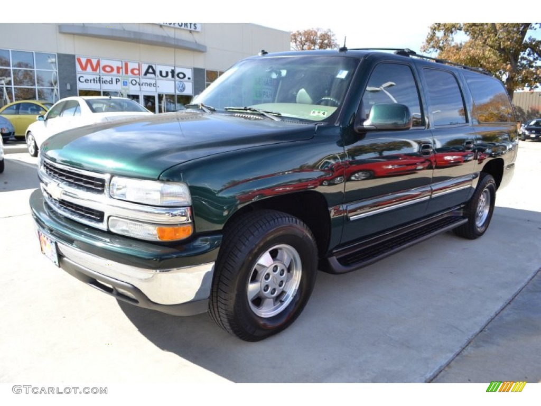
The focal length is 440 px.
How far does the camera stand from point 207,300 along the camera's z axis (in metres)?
2.51

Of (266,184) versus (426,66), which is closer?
(266,184)

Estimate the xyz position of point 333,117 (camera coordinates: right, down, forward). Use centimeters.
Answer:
(47, -63, 322)

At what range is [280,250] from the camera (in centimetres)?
293

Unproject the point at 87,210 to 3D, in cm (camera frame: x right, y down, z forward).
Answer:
(-111, 4, 265)

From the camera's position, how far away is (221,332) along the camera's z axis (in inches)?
120

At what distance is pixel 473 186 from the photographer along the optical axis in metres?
5.00

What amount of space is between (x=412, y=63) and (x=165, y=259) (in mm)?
2949

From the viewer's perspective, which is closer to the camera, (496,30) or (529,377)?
(529,377)

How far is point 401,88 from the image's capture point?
3799mm

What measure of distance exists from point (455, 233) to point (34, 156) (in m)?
10.5

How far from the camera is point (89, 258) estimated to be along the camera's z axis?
2484mm

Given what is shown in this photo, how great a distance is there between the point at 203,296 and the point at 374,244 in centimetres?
175

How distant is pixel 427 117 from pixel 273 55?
5.07 feet

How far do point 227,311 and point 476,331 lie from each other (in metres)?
1.85

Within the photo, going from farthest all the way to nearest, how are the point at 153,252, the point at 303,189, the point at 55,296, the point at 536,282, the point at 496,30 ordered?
1. the point at 496,30
2. the point at 536,282
3. the point at 55,296
4. the point at 303,189
5. the point at 153,252

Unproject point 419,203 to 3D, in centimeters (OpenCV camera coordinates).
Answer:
(138, 1, 403)

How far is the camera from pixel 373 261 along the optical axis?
3453 millimetres

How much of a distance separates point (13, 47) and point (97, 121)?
1308 centimetres

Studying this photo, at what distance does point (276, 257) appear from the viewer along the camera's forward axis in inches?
116

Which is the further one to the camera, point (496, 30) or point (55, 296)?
point (496, 30)

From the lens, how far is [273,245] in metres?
2.75

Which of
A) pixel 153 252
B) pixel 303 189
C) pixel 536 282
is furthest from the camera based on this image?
pixel 536 282
